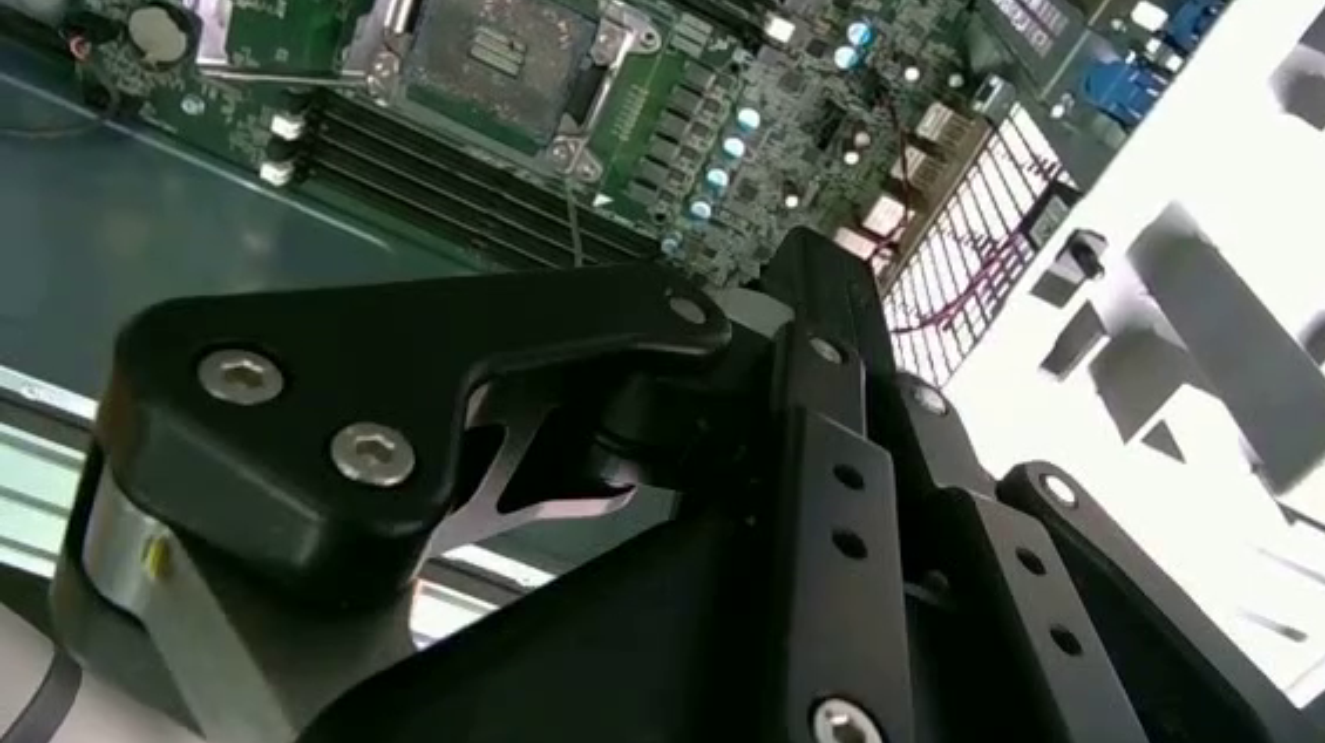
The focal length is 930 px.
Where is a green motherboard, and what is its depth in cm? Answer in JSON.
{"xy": [528, 24], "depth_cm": 33.0}
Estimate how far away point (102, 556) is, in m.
0.079
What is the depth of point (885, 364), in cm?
13.6
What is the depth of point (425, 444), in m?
0.079
